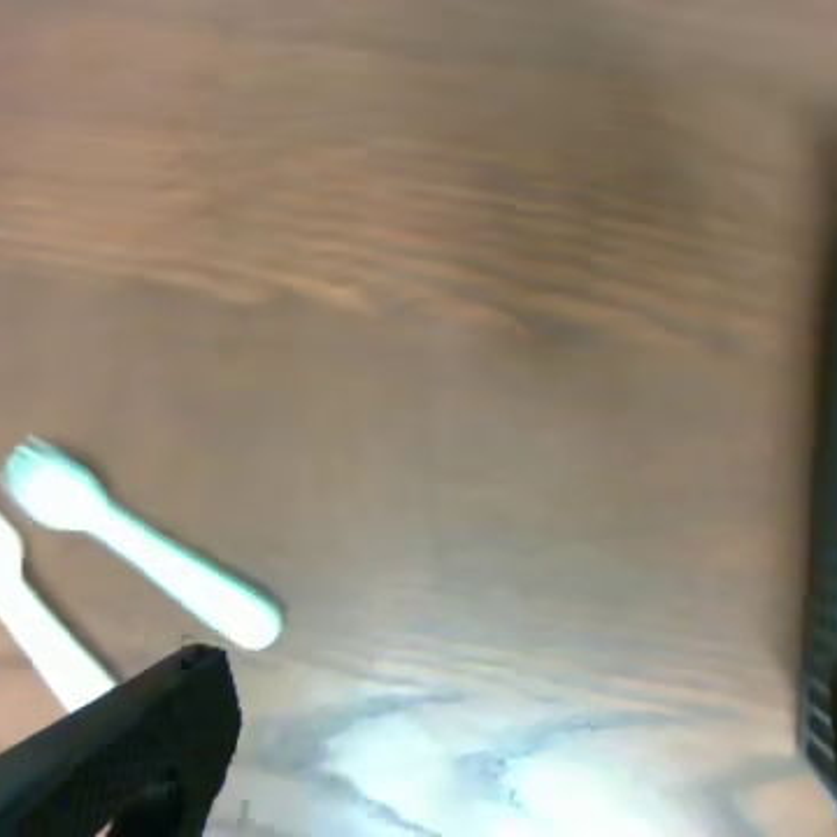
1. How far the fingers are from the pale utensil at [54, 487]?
About 35.2 cm.
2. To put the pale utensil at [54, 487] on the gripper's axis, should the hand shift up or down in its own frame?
Down.
